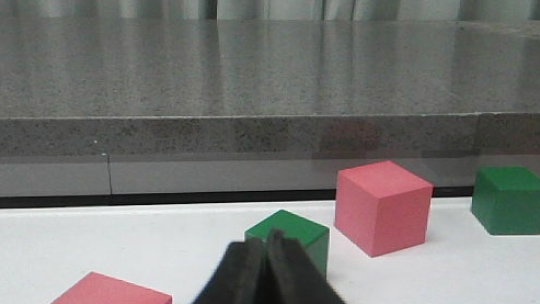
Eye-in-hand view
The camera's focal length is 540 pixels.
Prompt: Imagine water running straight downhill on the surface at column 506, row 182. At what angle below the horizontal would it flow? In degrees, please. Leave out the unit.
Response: 4

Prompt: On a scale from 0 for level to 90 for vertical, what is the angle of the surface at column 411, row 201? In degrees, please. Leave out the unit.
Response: 89

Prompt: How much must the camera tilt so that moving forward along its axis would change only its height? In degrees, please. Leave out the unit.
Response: 67

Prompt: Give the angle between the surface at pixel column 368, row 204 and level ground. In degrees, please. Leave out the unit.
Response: 89

